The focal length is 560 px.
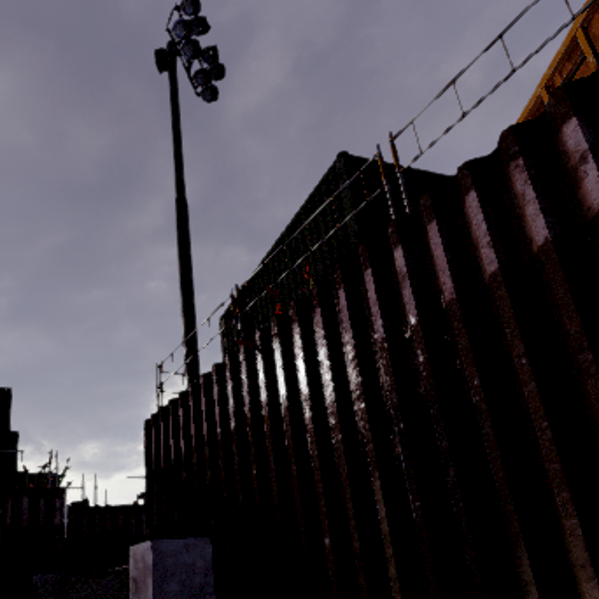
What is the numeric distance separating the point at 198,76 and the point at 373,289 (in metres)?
13.1

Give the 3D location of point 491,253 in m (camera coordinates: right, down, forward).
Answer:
(1.72, -0.39, 5.46)

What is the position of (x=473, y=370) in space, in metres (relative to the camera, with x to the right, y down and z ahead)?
(1.57, 0.68, 5.36)

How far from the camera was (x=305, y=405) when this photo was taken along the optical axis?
734 cm

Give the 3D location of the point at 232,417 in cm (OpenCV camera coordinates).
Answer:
(-112, 194, 888)

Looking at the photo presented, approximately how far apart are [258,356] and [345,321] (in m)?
2.05

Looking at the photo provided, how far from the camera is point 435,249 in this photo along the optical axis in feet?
19.8

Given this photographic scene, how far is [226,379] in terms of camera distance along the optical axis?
31.2ft

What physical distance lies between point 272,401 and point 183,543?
330cm

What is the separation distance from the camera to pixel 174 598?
15.4 ft

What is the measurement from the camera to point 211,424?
9588 mm

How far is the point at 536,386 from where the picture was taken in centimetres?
484

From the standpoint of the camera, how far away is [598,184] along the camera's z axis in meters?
4.78

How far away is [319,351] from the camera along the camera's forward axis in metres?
7.54

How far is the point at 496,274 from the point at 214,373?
18.3 feet

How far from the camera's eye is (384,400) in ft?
21.0
